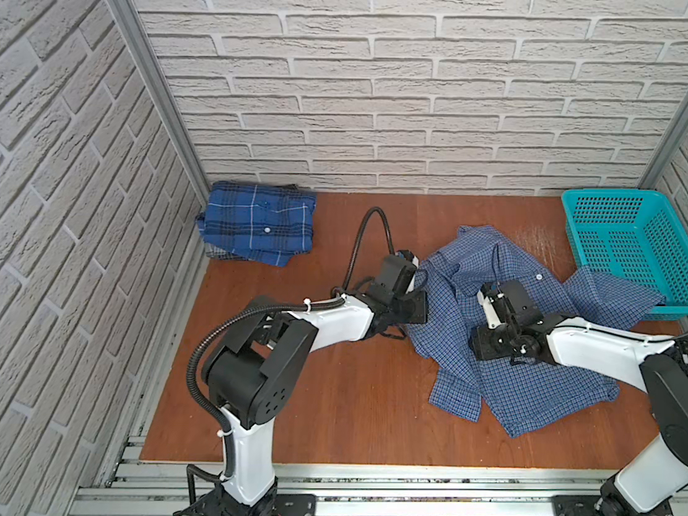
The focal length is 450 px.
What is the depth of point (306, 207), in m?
1.098
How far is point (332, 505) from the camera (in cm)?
78.1
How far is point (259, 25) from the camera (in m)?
0.915
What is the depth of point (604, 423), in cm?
86.6
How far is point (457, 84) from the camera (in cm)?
102.4
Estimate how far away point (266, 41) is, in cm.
93.8
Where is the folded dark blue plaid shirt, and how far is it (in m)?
(235, 220), 1.053 m
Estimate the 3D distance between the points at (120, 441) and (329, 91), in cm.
84.4
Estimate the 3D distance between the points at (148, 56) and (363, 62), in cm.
44.8
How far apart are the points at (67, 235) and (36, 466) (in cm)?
35.7
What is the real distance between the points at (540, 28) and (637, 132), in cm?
40.2
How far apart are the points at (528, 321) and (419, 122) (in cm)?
59.7
